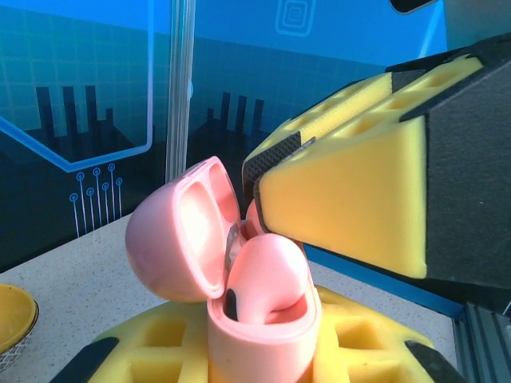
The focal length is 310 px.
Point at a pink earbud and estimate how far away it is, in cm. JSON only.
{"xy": [267, 267], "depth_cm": 5.5}
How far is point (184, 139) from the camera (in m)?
0.794
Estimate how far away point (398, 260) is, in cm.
6.7
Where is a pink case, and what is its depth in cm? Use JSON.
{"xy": [263, 339], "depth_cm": 4.7}
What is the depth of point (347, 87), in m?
0.120
